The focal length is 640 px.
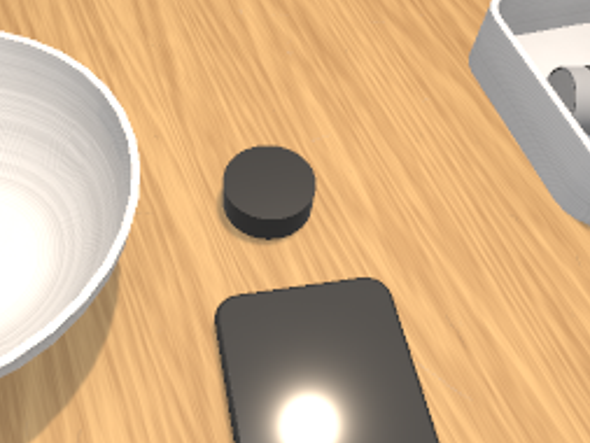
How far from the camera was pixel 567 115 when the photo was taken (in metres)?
0.298

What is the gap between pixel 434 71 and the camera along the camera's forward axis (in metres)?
0.359

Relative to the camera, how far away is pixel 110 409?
23.7cm

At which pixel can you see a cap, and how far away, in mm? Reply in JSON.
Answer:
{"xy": [269, 192], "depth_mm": 282}

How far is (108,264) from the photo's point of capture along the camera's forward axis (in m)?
0.208

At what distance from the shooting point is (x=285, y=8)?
0.378 metres

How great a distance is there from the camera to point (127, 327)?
0.256 metres

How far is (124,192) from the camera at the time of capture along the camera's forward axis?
9.55 inches
